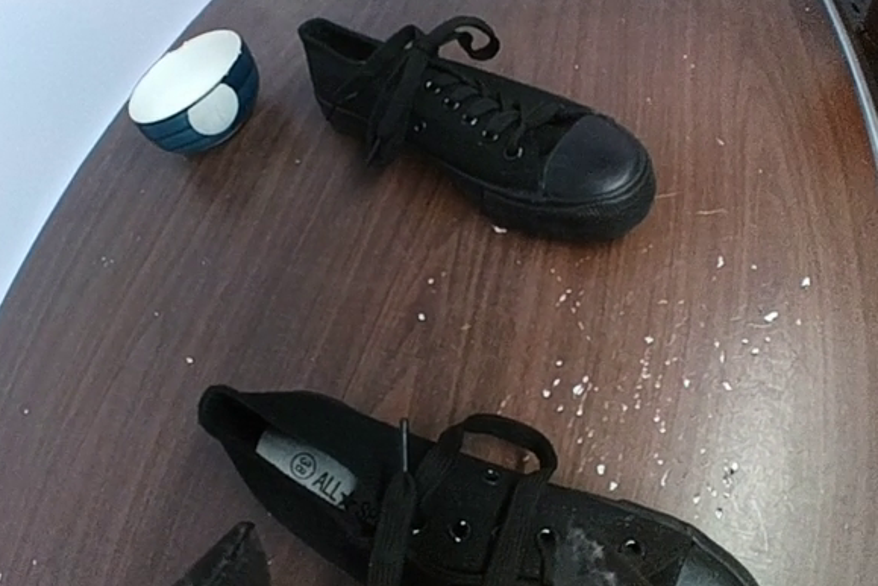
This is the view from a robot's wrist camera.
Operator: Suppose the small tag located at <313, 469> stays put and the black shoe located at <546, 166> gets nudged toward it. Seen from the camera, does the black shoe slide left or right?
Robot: left
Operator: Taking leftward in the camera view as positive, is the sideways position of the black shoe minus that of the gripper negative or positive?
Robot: negative
